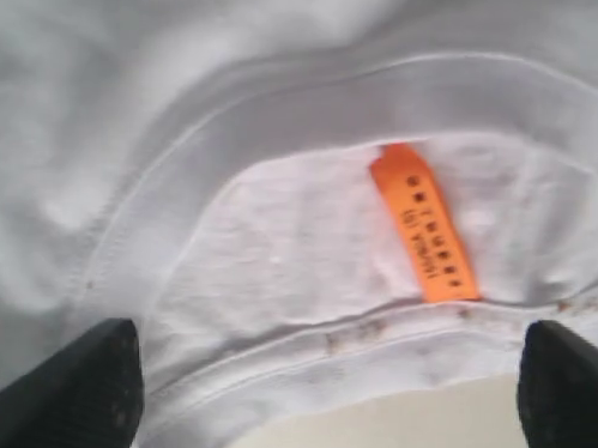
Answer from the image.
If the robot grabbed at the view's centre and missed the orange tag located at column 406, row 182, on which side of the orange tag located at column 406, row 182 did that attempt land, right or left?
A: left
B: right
A: left
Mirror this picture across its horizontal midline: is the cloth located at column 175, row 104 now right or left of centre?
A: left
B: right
A: left
